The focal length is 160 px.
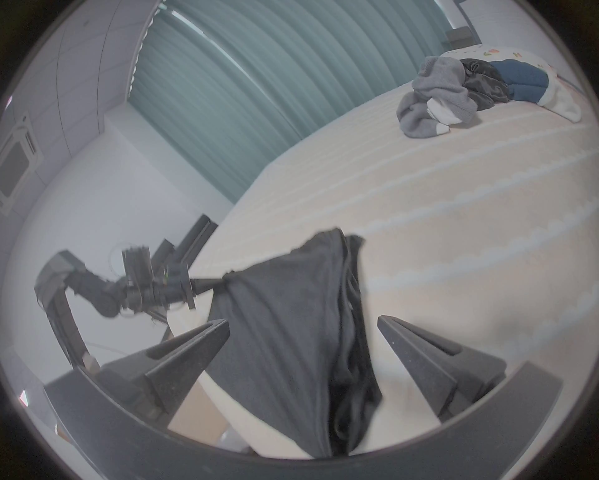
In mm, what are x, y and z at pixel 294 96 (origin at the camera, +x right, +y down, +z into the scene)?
(-36, -1267, 1130)

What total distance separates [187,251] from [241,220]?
1.845 metres

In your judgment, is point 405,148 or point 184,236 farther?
point 184,236

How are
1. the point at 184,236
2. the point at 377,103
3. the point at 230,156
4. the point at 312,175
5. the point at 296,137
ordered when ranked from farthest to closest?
the point at 184,236 > the point at 230,156 > the point at 296,137 > the point at 377,103 > the point at 312,175

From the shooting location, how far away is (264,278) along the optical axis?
244 millimetres

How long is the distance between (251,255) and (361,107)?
3.366 ft

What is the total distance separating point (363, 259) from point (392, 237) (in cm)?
4.2

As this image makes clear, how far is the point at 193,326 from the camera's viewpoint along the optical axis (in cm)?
36.2

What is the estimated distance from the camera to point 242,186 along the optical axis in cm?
220.3

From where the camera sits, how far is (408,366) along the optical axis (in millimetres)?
56

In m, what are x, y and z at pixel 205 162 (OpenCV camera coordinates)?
(-1.346, -1.116, 1.998)

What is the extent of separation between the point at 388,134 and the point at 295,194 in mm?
298

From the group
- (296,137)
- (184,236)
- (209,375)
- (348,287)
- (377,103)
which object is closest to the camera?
(348,287)

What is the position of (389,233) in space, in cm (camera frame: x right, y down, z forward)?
(10.8, -0.8, 17.7)

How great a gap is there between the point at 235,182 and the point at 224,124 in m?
0.851

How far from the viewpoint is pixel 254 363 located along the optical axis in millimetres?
162

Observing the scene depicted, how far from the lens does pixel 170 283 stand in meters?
0.261

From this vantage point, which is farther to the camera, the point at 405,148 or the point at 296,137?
the point at 296,137

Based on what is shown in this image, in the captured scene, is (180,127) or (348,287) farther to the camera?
(180,127)

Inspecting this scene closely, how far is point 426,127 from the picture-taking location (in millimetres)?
226

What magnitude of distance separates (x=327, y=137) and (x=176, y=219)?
95.54 inches

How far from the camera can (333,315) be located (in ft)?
0.475

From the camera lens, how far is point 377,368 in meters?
0.103
